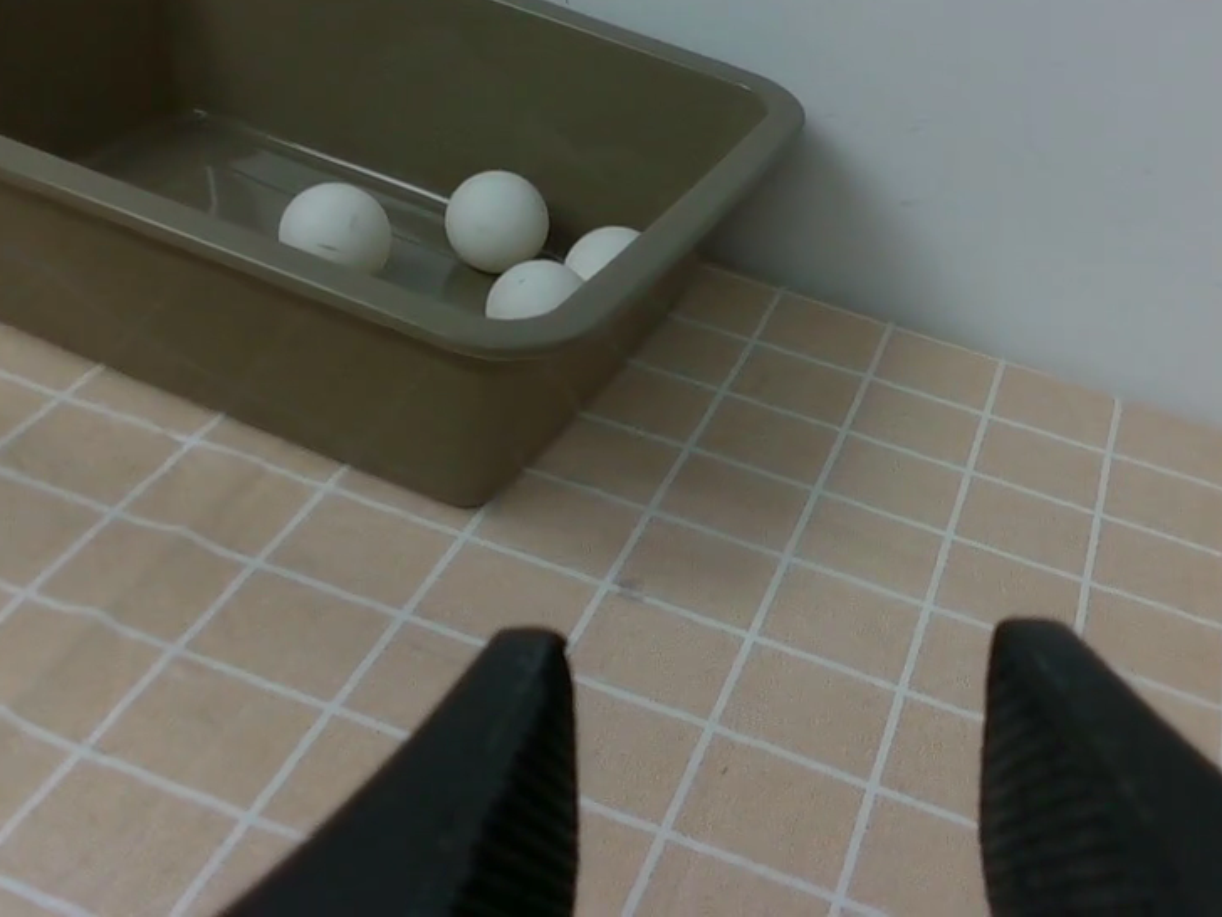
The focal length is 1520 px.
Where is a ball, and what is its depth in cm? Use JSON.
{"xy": [496, 205], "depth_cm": 58.4}
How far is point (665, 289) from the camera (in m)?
0.567
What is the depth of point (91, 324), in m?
0.500
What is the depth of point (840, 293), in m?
0.638
